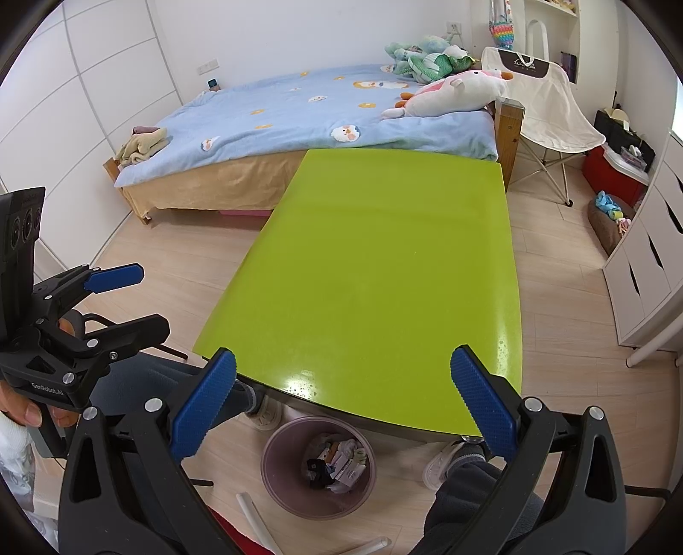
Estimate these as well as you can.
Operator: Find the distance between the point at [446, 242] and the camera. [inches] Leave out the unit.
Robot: 15.6
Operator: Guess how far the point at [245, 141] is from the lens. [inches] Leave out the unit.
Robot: 29.0
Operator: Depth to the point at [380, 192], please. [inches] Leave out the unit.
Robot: 19.5
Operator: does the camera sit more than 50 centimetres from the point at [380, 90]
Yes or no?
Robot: yes
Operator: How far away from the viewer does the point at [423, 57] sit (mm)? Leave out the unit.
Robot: 888
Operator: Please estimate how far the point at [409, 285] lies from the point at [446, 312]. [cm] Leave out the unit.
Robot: 6.6
